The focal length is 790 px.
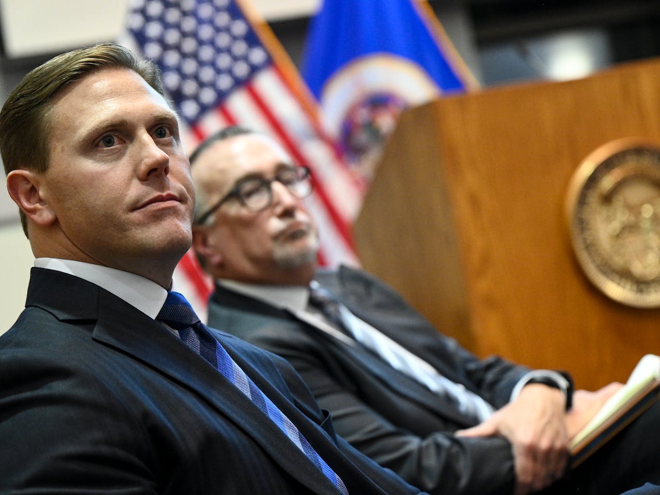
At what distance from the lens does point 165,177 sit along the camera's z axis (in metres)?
1.11

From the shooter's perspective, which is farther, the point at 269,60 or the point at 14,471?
the point at 269,60

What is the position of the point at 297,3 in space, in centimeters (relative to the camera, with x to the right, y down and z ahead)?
(-19, -146, 472)

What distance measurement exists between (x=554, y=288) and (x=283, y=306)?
2.35 ft

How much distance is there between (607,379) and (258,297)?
94 centimetres

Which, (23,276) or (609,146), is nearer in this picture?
(609,146)

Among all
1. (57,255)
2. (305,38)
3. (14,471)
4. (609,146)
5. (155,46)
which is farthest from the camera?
(305,38)

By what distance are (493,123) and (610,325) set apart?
612mm

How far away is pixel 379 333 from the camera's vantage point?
2.00m

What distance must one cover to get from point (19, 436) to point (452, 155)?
1.45 metres

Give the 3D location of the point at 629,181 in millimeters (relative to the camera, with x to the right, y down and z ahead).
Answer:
(786, -174, 2075)

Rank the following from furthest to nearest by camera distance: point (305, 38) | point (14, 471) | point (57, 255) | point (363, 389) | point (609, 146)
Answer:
point (305, 38), point (609, 146), point (363, 389), point (57, 255), point (14, 471)

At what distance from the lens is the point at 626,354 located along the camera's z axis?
2.06 metres

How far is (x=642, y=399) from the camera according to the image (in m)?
1.43

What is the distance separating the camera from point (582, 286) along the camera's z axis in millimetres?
2065

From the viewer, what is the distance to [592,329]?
206 cm

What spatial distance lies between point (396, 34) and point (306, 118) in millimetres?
706

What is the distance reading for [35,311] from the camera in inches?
40.0

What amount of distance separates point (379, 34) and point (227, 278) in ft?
8.23

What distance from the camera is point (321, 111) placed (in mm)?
4207

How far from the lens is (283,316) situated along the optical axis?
6.13 feet

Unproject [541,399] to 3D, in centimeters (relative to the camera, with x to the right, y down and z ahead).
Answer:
(44, 32, 164)

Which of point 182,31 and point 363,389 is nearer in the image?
point 363,389
